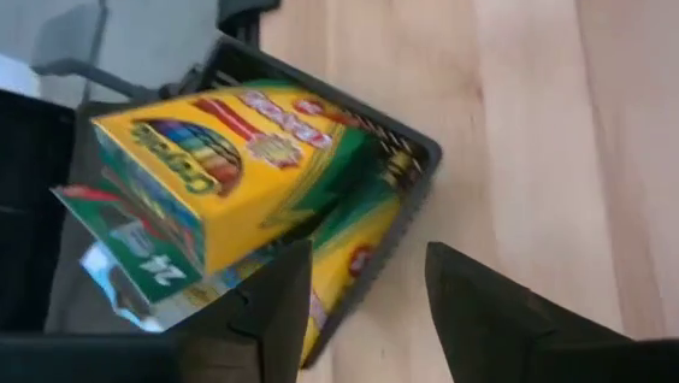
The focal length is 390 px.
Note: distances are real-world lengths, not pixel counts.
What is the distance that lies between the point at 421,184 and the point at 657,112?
4.26 inches

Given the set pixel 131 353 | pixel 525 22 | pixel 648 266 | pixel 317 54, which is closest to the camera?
pixel 131 353

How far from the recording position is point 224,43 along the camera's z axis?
224mm

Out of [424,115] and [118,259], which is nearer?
[118,259]

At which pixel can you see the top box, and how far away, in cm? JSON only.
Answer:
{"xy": [216, 169], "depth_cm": 14.0}

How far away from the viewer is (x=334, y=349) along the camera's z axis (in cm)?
22.2

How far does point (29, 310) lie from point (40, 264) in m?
0.071

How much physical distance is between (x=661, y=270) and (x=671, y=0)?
119 millimetres

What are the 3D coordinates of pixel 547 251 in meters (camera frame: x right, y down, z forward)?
(0.096, 0.027, 0.179)

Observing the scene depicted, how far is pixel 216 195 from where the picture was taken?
13.0 centimetres

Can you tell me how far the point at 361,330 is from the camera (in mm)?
216

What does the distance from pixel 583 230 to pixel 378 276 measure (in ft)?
0.334

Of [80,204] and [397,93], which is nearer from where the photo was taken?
[80,204]

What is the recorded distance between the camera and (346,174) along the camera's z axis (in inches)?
6.58

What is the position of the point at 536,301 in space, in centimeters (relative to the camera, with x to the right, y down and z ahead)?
(3.6, 2.0, 7.0)

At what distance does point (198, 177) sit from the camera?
0.443ft

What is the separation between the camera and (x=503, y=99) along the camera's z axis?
19.9 centimetres

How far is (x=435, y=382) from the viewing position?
0.635ft
